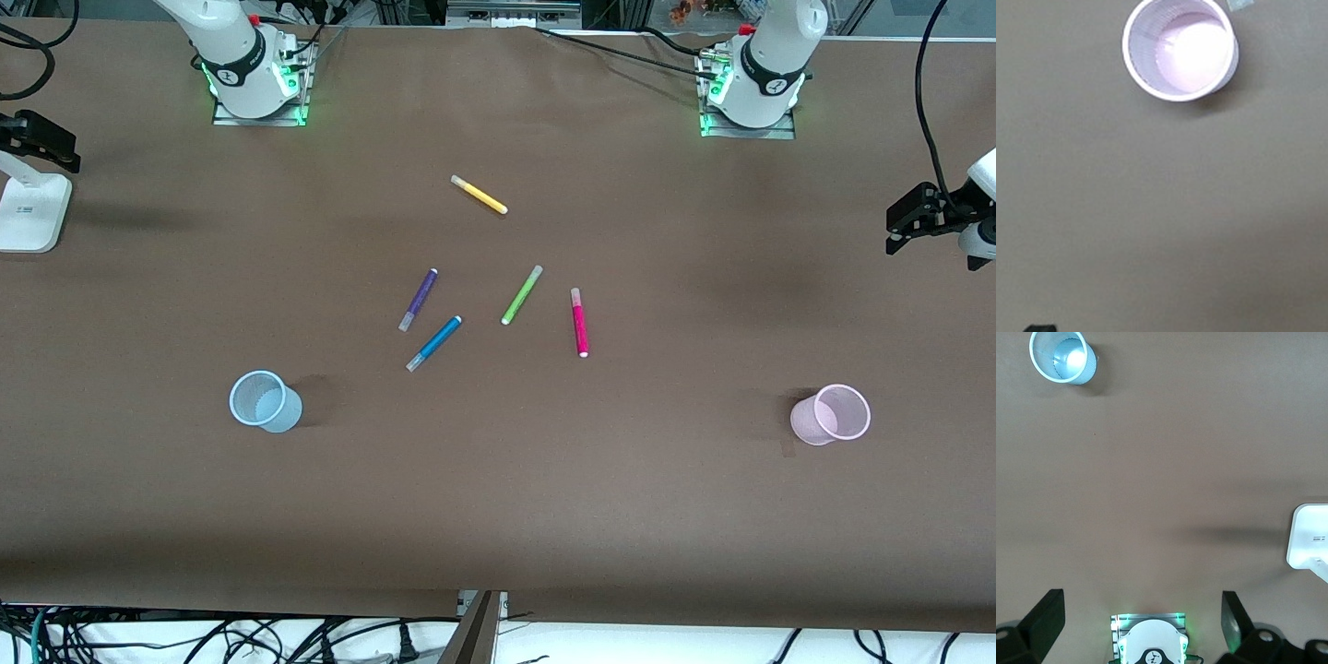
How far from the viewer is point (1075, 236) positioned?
592 mm

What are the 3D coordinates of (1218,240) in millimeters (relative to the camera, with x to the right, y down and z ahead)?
(56, 72, 563)

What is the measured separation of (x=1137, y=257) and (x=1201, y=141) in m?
0.131

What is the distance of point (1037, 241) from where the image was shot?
0.601 m

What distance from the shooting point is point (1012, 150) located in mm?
595

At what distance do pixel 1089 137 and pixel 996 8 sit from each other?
0.155 m

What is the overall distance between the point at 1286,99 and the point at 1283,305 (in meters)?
0.202

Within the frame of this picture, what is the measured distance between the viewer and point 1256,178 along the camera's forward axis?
1.798 feet

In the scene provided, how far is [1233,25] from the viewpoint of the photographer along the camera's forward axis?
1.755 ft

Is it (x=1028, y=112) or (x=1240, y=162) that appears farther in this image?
(x=1028, y=112)

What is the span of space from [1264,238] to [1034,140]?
0.245 m

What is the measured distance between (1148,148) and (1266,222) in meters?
0.136

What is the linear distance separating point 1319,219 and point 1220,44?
0.636 ft

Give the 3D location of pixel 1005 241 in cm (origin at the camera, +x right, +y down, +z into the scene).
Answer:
(-15.2, 7.4, 60.8)

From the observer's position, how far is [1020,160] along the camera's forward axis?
595 mm

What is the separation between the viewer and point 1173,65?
1.799 feet

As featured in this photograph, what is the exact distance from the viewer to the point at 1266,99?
1.761ft

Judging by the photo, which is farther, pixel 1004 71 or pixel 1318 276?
pixel 1004 71

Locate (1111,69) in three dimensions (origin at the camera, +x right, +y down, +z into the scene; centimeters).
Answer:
(-4.8, -9.4, 56.5)

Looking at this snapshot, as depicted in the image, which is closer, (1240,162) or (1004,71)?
(1240,162)

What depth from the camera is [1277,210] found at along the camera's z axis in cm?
54.8
